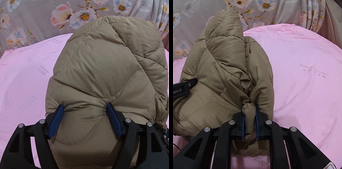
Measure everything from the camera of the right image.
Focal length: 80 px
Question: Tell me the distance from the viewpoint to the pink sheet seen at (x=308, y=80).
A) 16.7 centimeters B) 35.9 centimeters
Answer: A)

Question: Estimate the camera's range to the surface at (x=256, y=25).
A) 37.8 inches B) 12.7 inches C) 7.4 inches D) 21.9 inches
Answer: D)

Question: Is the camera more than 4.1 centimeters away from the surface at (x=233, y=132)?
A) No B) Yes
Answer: B)

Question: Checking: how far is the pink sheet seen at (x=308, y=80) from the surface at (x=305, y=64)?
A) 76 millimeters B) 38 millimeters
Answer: A)

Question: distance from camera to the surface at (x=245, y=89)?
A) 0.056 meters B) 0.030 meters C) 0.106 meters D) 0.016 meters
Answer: C)

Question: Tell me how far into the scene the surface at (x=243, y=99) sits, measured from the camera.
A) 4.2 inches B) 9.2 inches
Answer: A)

